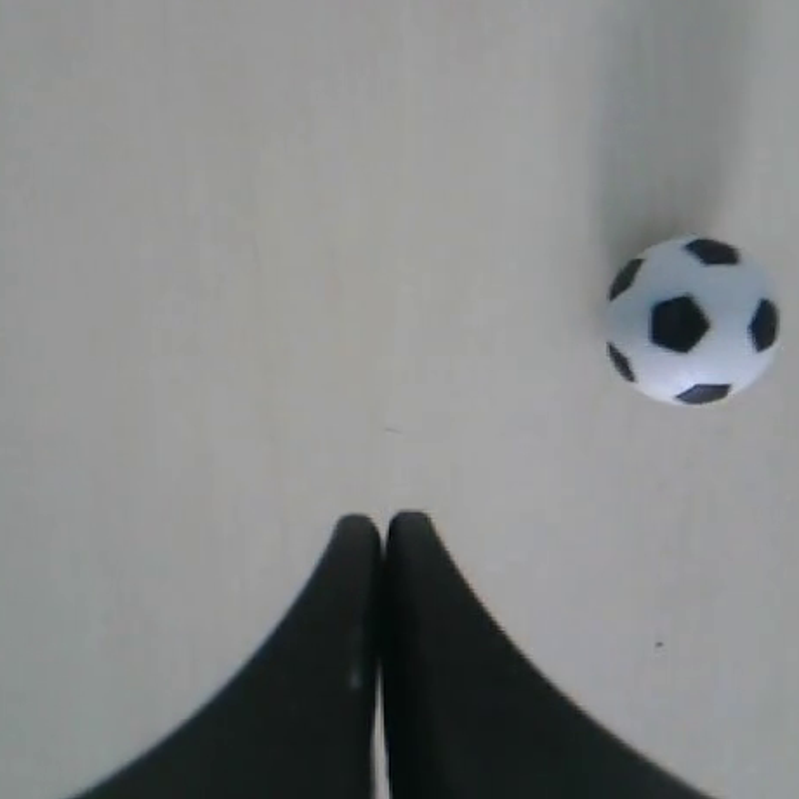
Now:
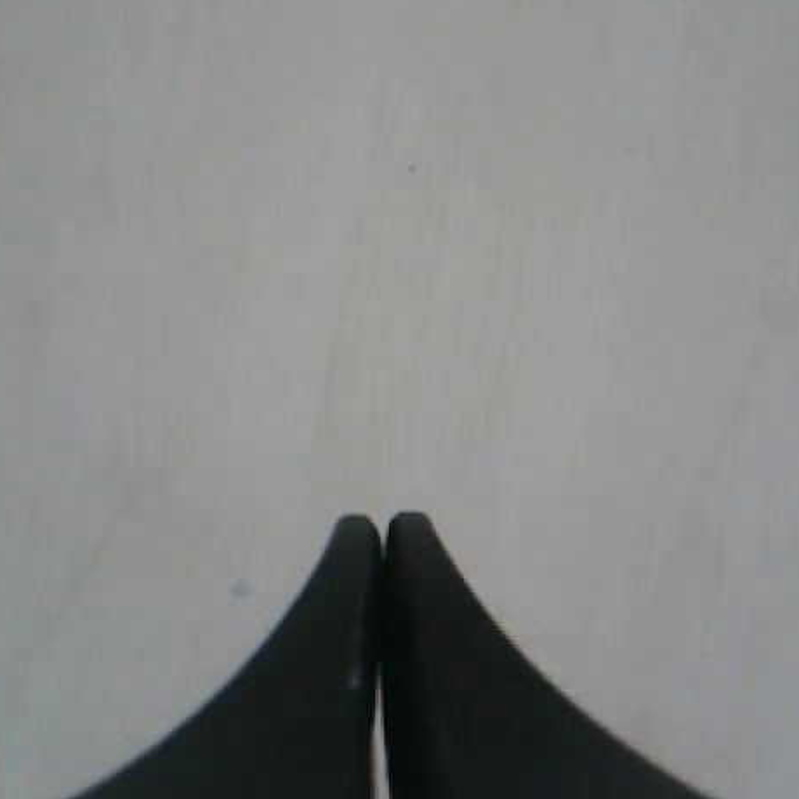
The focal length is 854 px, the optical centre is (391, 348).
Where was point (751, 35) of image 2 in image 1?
out of view
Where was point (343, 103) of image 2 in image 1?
out of view
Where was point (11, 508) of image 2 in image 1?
[569, 274]
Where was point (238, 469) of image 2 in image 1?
[760, 204]
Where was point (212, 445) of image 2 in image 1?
[734, 185]
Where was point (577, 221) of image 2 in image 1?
out of view
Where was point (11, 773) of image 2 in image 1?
[600, 497]
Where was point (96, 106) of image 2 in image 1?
out of view
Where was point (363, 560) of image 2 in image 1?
on the gripper
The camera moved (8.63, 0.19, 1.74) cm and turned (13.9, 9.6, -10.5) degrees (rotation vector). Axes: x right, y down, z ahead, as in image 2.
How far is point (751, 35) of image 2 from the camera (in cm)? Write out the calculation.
In image 1: out of view, so can't triangulate
Depth by eye ≈ 23.1 cm
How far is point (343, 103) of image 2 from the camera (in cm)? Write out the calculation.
In image 1: out of view, so can't triangulate
Depth by eye ≈ 19.9 cm
